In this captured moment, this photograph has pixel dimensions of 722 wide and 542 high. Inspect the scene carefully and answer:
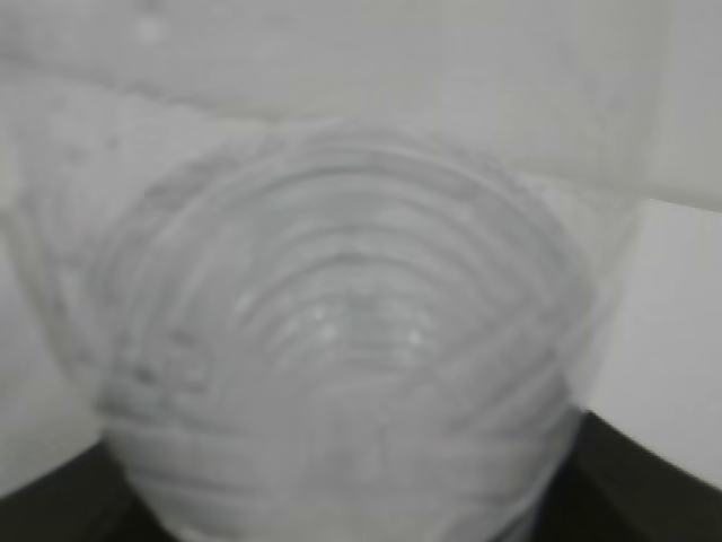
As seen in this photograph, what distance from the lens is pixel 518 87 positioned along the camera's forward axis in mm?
406

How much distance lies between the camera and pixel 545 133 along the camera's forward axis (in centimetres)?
41.0

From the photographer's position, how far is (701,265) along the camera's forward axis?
35.8 centimetres

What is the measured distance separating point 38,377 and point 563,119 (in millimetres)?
373

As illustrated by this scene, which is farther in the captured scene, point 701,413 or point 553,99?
point 553,99

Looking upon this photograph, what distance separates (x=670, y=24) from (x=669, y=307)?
18.0 cm

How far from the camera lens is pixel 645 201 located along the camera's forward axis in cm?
41.0

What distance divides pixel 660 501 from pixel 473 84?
37.6 cm

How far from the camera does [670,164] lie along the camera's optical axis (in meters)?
0.412

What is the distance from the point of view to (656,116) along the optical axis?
1.293ft

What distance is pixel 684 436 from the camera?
0.268 metres

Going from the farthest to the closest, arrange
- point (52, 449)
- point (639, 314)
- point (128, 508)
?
1. point (639, 314)
2. point (52, 449)
3. point (128, 508)

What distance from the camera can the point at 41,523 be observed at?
2.41 inches

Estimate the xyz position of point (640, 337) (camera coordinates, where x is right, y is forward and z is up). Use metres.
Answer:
(0.156, 0.314, -0.049)

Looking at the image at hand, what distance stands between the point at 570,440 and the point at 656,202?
1.242ft

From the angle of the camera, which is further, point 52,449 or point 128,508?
point 52,449

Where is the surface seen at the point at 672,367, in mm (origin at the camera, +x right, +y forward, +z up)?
(165, 298, -62)

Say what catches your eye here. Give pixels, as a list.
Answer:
- blurred ribbed bottle [337, 372]
